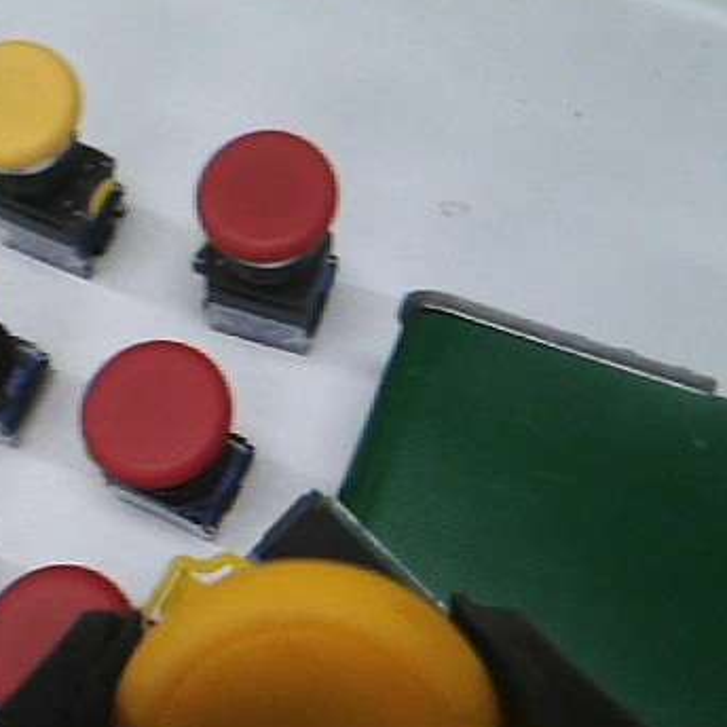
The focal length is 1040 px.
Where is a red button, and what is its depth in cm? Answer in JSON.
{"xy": [269, 187], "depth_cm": 27.3}
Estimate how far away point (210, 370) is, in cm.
26.0
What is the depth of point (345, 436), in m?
0.332
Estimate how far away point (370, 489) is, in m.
0.257
